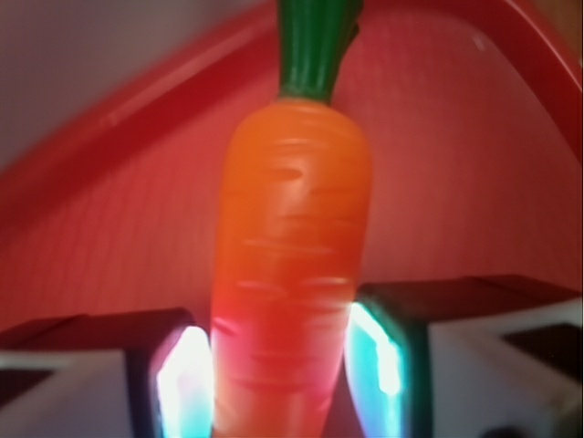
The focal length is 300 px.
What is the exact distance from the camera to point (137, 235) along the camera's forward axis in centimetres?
11.3

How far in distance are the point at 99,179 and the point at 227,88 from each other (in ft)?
0.192

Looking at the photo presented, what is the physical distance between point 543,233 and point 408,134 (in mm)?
61

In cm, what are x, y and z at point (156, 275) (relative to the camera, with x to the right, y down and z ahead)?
(-4.5, 1.9, 11.1)

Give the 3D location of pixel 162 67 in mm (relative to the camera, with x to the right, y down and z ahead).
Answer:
(-37, -51, 96)

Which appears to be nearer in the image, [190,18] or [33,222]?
[190,18]

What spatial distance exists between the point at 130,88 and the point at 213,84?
27mm

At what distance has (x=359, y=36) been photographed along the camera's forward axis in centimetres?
11.2

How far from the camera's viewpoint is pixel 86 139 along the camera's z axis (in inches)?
3.99

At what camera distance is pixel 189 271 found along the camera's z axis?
11.0cm

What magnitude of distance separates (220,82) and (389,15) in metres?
0.072

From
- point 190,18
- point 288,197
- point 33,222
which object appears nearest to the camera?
point 288,197

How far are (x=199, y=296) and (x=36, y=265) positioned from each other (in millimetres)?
70

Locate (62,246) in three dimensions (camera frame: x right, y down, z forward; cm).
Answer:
(-8.5, 0.9, 11.5)

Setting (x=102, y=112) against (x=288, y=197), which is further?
(x=102, y=112)

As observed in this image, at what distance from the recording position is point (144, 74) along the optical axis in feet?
0.314

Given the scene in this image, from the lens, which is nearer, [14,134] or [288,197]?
[288,197]

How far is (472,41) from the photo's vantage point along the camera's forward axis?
0.356ft

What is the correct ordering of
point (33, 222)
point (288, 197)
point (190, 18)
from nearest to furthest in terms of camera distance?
point (288, 197)
point (190, 18)
point (33, 222)

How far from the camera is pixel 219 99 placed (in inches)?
4.12

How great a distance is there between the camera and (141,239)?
0.112 meters

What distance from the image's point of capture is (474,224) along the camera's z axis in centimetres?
10.4

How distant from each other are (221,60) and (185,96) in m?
0.017
